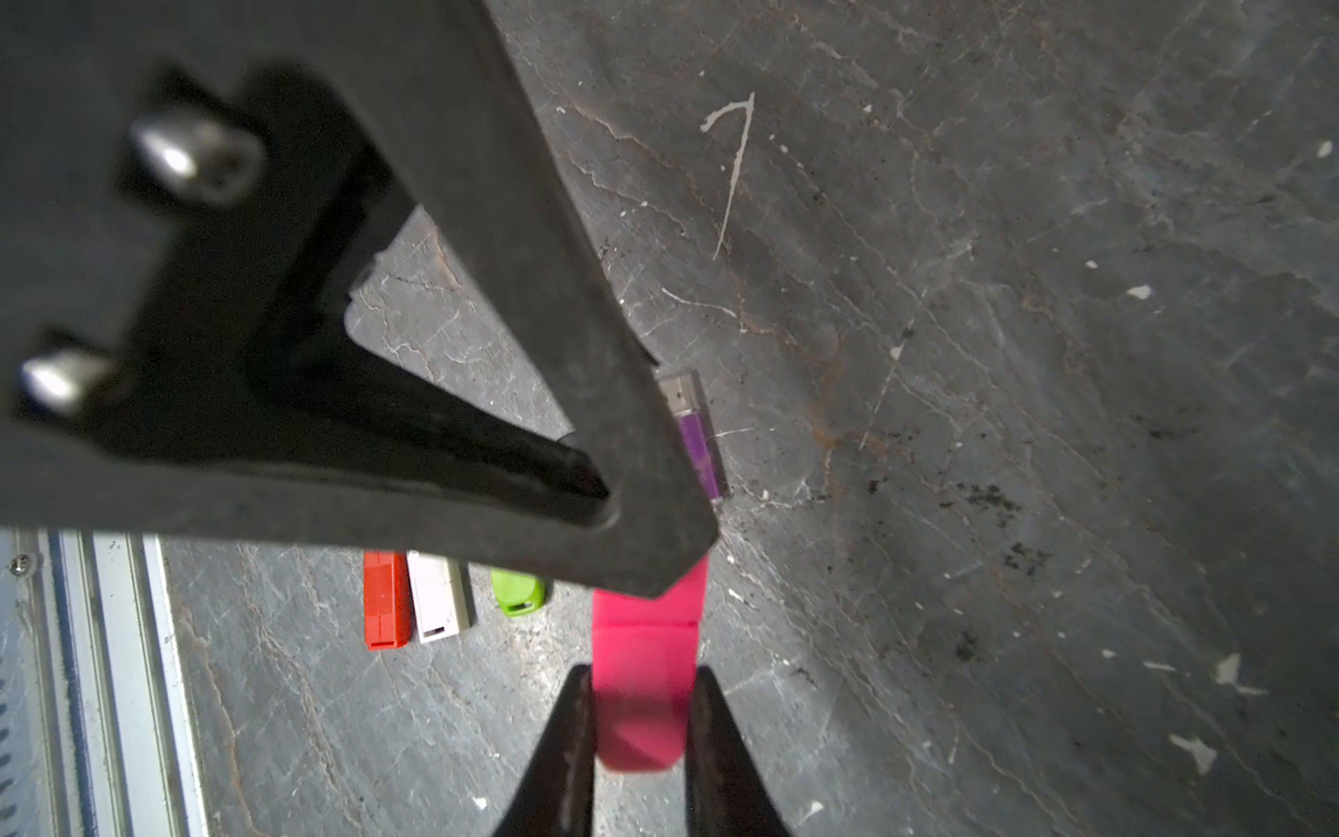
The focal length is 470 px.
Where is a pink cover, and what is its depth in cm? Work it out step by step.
Pixel: (644, 632)
Edge pixels: (593, 661), (696, 666)
Size in the image = sqrt((696 - 593)^2 + (666 - 661)^2) = 103 px
True size ≈ 1.9 cm
Distance = focal length * true size / size in the image = 470 * 1.9 / 103 = 8.7 cm
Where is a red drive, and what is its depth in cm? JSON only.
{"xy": [388, 623], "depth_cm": 18.9}
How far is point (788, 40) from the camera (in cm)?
20.0
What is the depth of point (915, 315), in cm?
17.4
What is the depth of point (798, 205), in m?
0.189
